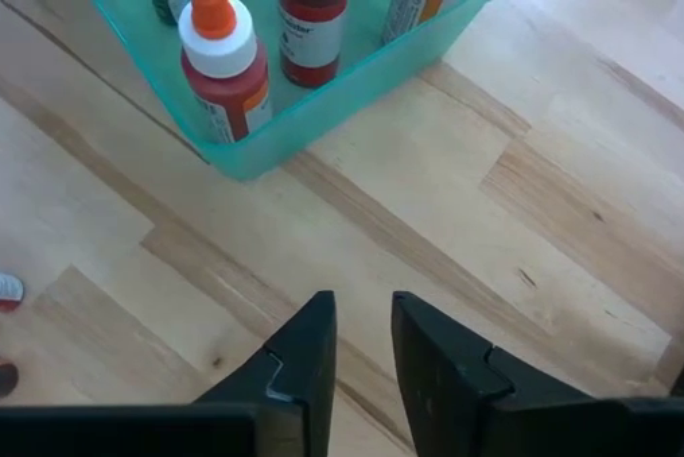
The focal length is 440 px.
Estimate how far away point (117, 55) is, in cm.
25.7
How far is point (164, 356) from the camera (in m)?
0.23
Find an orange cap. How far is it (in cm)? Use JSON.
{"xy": [214, 26], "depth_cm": 15.1}
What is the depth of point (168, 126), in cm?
25.1
